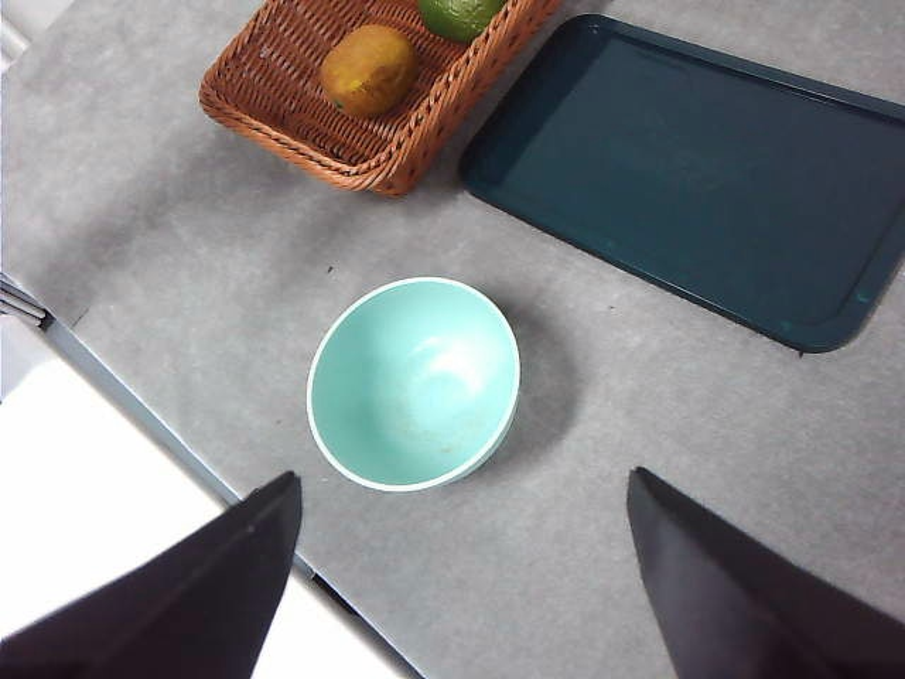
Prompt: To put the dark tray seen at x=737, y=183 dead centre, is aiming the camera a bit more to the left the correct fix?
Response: no

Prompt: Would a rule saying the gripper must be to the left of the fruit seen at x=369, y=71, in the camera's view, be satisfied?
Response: no

